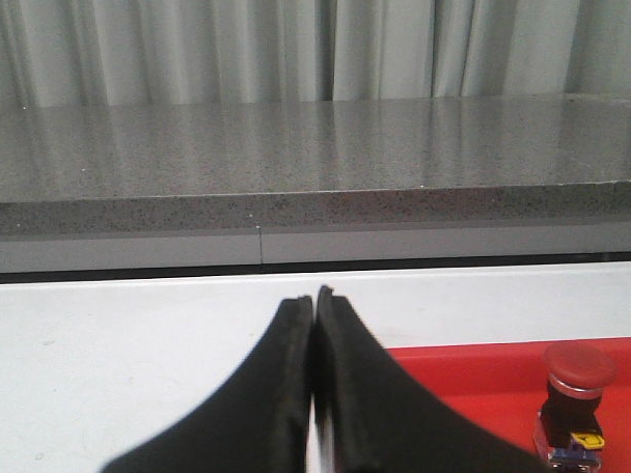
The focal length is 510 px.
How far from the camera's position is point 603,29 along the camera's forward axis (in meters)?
1.084

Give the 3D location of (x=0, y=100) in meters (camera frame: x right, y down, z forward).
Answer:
(-0.654, -0.284, 1.051)

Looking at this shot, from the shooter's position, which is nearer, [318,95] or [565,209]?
[565,209]

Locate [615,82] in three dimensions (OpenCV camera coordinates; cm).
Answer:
(66.5, -34.1, 112.3)

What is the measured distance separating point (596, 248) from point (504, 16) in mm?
659

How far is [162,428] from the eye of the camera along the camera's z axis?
0.367 meters

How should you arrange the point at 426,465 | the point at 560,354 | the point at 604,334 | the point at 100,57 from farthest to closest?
the point at 100,57 → the point at 604,334 → the point at 560,354 → the point at 426,465

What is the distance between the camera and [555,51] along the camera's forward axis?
1072 millimetres

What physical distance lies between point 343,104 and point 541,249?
57.5 cm

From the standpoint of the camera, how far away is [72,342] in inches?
18.57

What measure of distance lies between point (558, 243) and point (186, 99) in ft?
2.547

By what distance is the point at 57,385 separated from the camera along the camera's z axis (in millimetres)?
419

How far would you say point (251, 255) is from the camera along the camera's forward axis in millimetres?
583

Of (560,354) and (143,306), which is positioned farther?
(143,306)

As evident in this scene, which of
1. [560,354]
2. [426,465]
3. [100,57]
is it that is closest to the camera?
[426,465]

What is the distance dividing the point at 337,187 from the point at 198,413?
49.2cm

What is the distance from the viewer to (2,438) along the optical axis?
369 millimetres

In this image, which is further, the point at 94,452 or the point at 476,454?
the point at 94,452

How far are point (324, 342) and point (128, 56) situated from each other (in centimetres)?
107.3

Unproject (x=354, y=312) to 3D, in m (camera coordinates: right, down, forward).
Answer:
(0.008, 0.017, 0.112)

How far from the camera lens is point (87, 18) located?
1001 mm

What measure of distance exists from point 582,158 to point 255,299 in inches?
16.85

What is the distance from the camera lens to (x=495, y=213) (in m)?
0.556
